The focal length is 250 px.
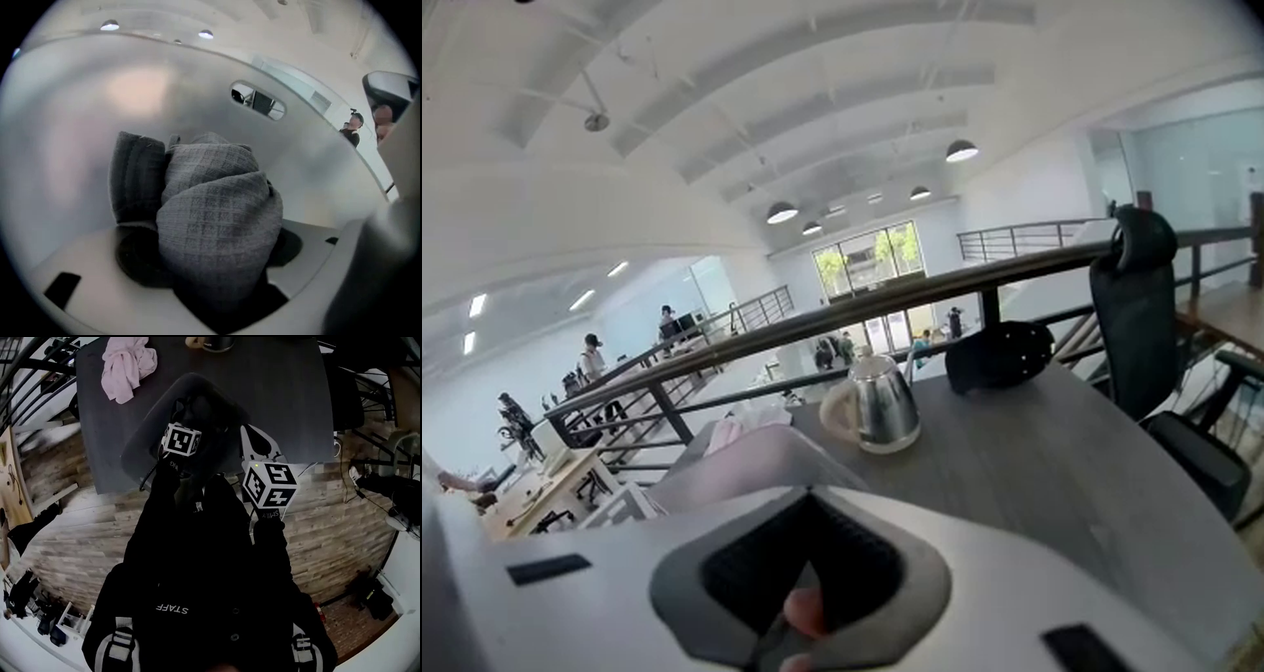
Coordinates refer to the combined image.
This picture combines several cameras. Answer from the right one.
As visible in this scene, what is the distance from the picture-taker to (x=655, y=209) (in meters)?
2.858

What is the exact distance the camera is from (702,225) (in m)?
3.961

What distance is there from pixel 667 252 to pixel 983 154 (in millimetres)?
6319

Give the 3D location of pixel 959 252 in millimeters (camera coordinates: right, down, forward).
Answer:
(3295, -2394, 6712)

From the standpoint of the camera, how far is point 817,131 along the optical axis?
12.313ft

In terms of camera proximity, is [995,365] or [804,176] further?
[804,176]

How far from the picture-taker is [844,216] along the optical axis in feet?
20.968

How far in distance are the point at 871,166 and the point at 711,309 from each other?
508.8 centimetres

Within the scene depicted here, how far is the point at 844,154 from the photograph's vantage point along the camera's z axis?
14.922 ft

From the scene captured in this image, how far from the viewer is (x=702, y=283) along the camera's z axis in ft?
16.451

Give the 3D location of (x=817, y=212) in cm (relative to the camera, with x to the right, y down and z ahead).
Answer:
(-62.2, -329.7, 628.9)

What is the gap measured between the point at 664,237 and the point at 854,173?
467.3cm

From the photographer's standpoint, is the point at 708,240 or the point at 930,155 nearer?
the point at 708,240

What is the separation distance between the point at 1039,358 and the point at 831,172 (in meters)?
6.149

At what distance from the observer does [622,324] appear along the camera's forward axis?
4808mm

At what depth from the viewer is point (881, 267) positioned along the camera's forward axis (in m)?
6.878
